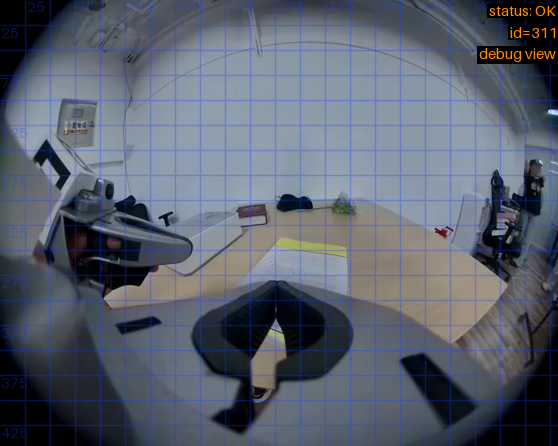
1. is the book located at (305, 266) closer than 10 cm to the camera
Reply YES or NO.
NO
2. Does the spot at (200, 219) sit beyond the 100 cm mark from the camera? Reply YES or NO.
NO
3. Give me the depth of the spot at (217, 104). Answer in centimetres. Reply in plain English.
Its depth is about 81.9 cm.
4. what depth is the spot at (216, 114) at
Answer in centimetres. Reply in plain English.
It's about 84.7 cm away.
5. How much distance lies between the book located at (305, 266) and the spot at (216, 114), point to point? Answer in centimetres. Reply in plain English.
125.2 cm
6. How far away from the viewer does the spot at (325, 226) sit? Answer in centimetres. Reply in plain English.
That's 50.3 cm.
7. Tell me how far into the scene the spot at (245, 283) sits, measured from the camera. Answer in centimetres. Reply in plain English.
Close to 24.1 cm.
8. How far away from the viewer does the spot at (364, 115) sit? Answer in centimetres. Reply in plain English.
Roughly 75.6 cm from the viewpoint.
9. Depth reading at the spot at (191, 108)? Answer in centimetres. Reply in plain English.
It's 82.7 cm away.
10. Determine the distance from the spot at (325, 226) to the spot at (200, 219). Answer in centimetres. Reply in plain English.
I'd say 46.2 cm.
